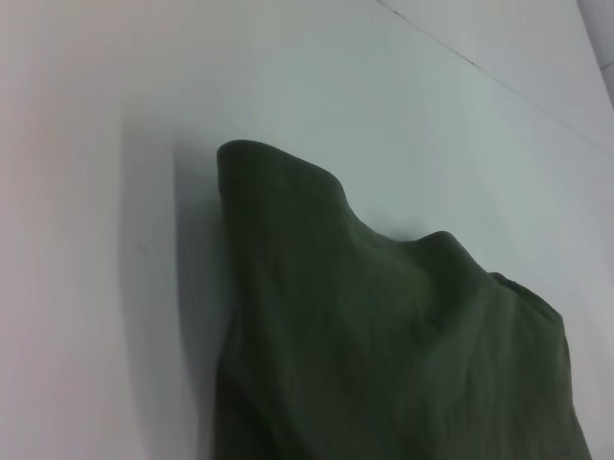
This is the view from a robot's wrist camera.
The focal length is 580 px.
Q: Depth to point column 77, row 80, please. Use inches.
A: approx. 9.2 in
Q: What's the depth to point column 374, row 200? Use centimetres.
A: approx. 35.6 cm
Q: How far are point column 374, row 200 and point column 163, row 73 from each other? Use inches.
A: approx. 5.8 in
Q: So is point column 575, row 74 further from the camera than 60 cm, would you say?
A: yes
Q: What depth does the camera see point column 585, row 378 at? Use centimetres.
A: approx. 48.5 cm
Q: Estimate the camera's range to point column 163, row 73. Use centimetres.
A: approx. 26.9 cm
